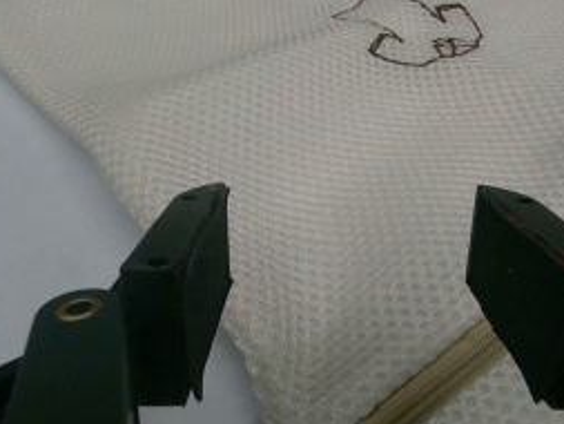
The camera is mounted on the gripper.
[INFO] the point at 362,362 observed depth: 5.3 inches
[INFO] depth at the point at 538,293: 3.0 inches
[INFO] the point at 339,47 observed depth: 9.4 inches
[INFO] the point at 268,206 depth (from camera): 7.2 inches
